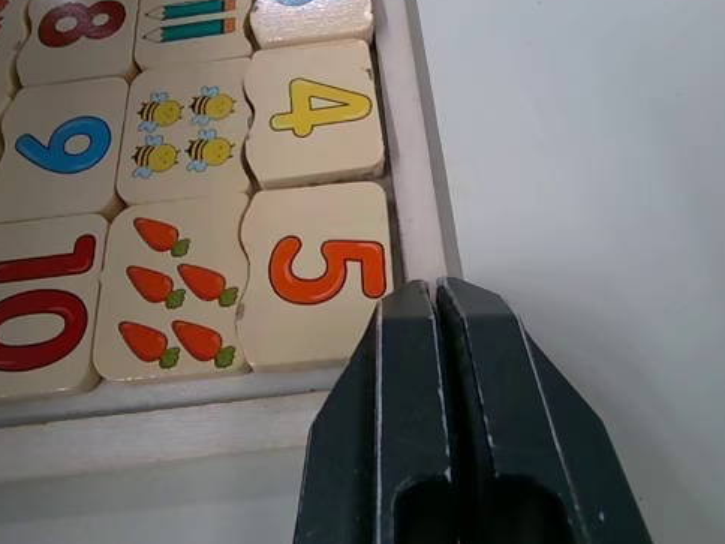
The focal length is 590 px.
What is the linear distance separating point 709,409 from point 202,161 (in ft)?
0.34

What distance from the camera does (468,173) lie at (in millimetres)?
115

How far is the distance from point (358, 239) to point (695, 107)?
0.08 metres

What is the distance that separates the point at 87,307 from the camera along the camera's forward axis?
108 millimetres

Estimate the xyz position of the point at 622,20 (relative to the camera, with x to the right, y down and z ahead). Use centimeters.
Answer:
(5.9, -5.7, 12.8)

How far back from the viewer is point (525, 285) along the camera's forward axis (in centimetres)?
10.5

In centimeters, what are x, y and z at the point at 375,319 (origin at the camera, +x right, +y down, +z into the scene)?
(0.2, 0.7, 8.8)

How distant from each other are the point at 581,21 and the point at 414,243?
0.07m

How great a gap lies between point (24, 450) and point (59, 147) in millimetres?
63

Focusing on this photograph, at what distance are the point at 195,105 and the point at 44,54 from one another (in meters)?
0.04

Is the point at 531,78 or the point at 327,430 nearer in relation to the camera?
the point at 327,430

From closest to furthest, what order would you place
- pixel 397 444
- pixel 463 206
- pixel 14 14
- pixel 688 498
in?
pixel 397 444, pixel 688 498, pixel 463 206, pixel 14 14

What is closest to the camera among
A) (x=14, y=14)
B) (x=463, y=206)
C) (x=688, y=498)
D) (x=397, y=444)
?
(x=397, y=444)

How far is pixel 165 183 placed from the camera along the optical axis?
11.8cm

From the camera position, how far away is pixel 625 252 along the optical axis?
106mm

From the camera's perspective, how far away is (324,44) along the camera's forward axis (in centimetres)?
12.9

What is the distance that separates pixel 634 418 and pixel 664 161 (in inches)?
2.05

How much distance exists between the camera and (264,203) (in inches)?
4.49

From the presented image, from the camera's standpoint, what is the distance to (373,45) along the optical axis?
5.22 inches

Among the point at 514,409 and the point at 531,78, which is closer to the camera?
the point at 514,409

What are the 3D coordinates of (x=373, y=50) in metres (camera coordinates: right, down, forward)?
(0.002, -0.051, 0.132)

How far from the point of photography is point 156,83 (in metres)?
0.13
